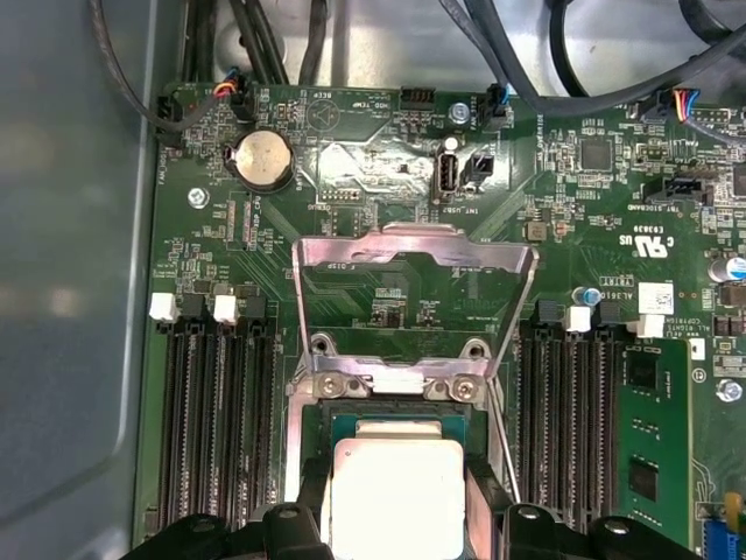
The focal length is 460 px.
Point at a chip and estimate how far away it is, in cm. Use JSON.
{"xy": [595, 151], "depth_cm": 17.1}
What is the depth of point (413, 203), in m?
0.17
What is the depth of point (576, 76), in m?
0.19
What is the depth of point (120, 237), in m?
0.15
